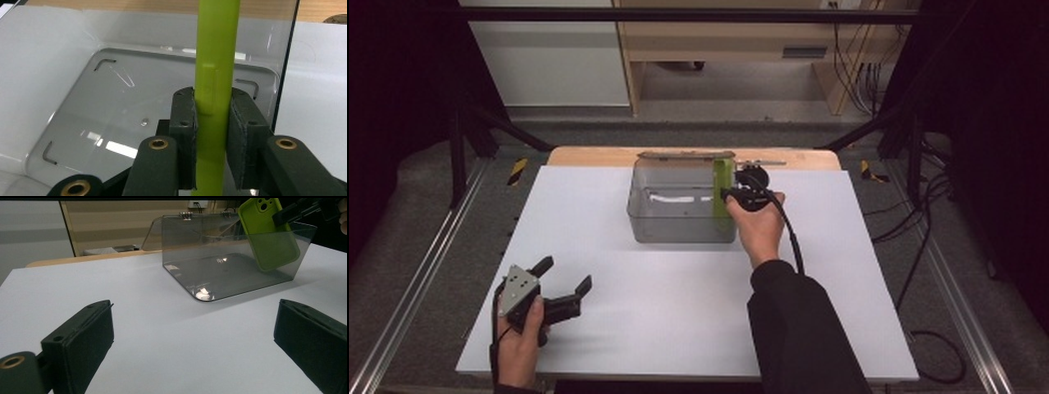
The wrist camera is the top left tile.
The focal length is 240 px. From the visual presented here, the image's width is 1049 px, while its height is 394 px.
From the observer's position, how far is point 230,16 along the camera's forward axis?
0.224ft

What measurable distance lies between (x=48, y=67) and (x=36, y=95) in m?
0.031

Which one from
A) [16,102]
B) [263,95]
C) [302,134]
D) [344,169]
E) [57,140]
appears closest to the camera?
[344,169]

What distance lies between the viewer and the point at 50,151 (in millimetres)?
243

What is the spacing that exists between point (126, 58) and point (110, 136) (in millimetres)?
96

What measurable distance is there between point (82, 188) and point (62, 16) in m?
0.244

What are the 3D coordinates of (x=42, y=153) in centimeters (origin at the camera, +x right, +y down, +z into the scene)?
(-13.1, 5.6, 24.5)

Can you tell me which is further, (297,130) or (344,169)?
(297,130)

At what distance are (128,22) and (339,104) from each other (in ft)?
0.823

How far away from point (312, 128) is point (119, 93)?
0.187 m

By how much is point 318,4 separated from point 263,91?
0.147 meters

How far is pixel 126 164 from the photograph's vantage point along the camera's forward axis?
0.693 feet

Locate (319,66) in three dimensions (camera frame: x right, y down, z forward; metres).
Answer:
(0.131, -0.029, 0.201)

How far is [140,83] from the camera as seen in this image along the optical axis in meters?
0.254

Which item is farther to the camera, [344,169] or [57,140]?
[57,140]

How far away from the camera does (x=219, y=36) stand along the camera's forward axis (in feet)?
0.227

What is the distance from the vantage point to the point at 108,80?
270mm

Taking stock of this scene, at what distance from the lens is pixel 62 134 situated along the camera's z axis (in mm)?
250

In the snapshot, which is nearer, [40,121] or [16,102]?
[16,102]

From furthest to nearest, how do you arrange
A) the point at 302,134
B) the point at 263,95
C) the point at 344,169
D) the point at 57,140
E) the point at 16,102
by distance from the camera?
the point at 57,140 > the point at 16,102 > the point at 263,95 > the point at 302,134 > the point at 344,169

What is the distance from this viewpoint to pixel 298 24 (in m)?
0.230

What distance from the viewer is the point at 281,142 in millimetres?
71

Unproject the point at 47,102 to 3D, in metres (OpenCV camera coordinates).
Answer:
(-0.134, 0.005, 0.257)
